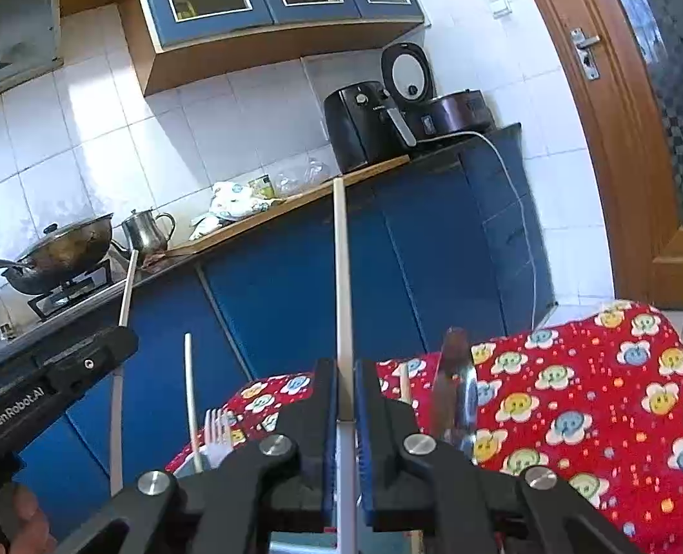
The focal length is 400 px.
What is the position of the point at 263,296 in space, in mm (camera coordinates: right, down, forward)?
(-162, 41, 811)

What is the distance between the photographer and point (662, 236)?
102.5 cm

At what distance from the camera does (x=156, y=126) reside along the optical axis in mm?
1123

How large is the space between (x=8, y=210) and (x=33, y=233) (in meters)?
0.12

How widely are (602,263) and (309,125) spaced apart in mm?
1250

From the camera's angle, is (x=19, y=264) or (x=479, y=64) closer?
(x=19, y=264)

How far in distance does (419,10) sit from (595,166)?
0.94m

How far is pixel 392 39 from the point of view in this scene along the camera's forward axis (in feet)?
4.91

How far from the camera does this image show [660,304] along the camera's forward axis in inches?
43.16

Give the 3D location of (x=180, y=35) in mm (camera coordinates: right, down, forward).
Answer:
(-436, -649, 858)

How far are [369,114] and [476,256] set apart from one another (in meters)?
0.56

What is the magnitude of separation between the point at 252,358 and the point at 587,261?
4.235 ft

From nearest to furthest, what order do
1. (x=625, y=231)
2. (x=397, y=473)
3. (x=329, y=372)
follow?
(x=397, y=473) → (x=329, y=372) → (x=625, y=231)

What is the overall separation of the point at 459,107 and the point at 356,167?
44.0 centimetres

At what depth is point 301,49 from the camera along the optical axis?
50.53 inches

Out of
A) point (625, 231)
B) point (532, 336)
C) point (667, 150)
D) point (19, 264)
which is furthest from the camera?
point (625, 231)

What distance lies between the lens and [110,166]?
3.446 ft

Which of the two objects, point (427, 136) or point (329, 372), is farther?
point (427, 136)

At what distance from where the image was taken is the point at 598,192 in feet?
3.89

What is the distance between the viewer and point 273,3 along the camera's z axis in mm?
996

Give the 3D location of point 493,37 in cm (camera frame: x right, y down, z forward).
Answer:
(57.1, -89.6, 120.3)

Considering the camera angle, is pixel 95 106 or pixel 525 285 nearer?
pixel 95 106

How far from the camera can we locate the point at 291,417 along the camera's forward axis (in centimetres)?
9.1
